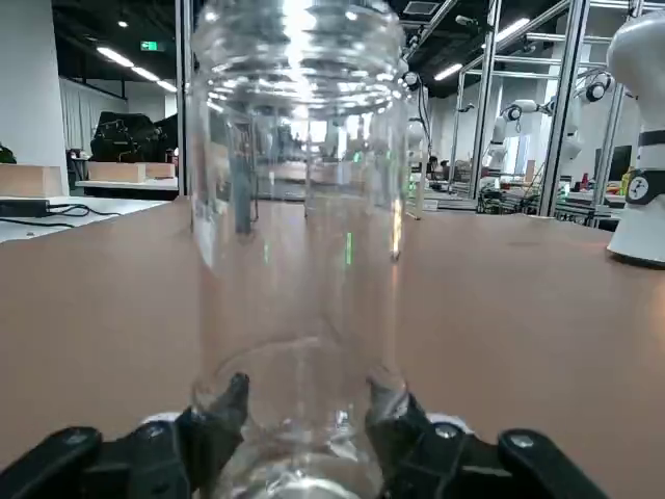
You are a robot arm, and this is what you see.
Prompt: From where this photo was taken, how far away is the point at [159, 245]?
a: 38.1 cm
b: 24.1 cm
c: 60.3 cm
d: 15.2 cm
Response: c

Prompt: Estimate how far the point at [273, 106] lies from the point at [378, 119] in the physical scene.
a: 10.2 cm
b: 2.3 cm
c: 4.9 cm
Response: b

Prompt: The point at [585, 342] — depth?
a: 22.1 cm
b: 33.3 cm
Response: b

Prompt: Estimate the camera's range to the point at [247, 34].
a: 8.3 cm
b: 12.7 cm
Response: a

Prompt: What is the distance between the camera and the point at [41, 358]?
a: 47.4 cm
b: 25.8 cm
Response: b

